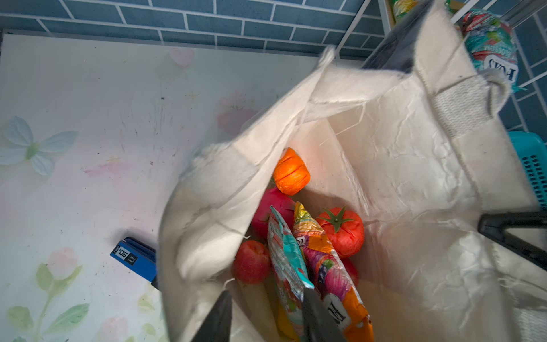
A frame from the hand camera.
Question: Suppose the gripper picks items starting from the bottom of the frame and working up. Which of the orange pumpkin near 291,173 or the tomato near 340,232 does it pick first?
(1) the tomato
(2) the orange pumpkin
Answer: (1) the tomato

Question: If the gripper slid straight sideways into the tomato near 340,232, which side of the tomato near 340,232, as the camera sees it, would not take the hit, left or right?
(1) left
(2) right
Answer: (2) right

